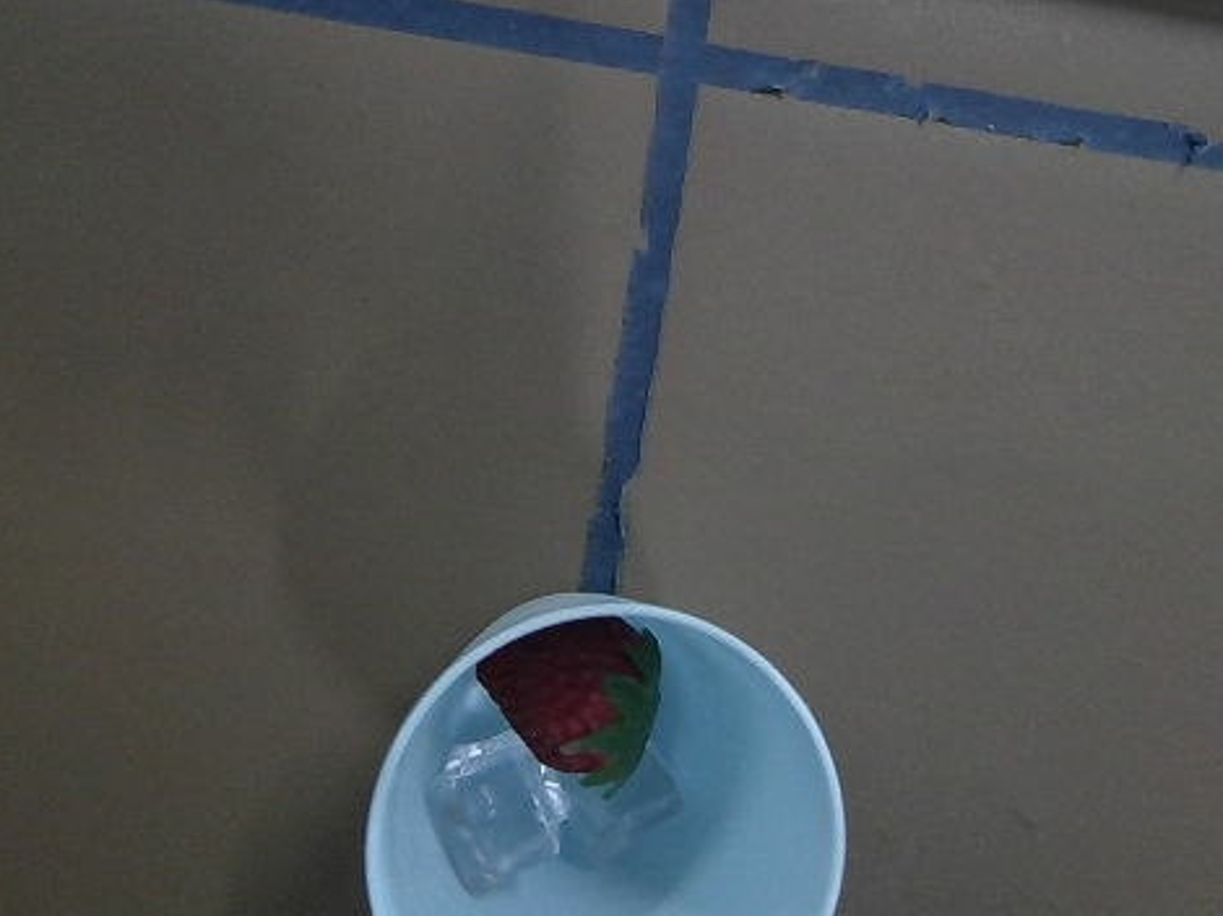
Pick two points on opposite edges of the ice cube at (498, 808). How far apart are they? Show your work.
Real size ≈ 2.8 cm
Opposite edges: (466, 744), (527, 865)
Size in pixels = √((527 − 466)² + (865 − 744)²) = 136 px
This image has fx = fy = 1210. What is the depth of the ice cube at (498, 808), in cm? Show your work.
Depth = focal length × real size / size in pixels = 1210 × 2.8 / 136 = 24.9 cm
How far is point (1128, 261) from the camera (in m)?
0.293
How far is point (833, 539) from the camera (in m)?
0.283
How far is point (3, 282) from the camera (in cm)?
27.3
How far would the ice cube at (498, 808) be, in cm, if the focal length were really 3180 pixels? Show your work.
Depth = focal length × real size / size in pixels = 3180 × 2.8 / 136 = 65.5 cm
